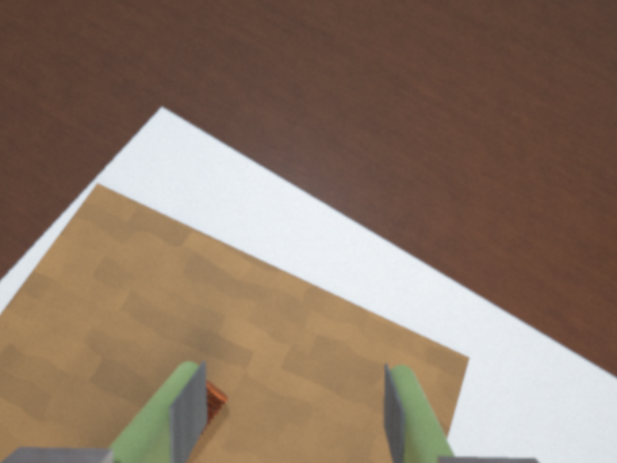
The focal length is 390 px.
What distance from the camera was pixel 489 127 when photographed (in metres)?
1.371

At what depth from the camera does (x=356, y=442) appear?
24.7 cm

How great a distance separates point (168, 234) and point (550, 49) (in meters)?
1.797

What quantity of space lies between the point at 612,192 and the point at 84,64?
1856mm

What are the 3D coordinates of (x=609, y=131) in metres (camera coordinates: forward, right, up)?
(1.422, 1.126, 0.372)

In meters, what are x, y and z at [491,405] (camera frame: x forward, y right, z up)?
(0.263, 0.125, -0.118)

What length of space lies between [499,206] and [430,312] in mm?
1146

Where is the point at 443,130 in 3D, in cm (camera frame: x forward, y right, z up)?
(134.7, 47.4, 35.5)

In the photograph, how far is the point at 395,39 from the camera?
4.775 feet

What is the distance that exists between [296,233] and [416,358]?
0.396 ft

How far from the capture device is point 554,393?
27.0 cm

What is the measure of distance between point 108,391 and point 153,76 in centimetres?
128.5

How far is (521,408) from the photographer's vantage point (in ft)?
0.867

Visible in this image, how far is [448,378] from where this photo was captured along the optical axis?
0.870 feet

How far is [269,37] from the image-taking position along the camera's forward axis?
1.398m

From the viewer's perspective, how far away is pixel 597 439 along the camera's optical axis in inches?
10.35

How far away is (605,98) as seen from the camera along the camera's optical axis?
147.2cm

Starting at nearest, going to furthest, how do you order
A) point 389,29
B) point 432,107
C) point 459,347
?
point 459,347 < point 432,107 < point 389,29

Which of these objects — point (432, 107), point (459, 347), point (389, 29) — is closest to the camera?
point (459, 347)

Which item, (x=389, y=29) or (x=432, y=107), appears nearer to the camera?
(x=432, y=107)

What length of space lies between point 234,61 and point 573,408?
1371 millimetres

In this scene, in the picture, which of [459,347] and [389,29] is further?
[389,29]
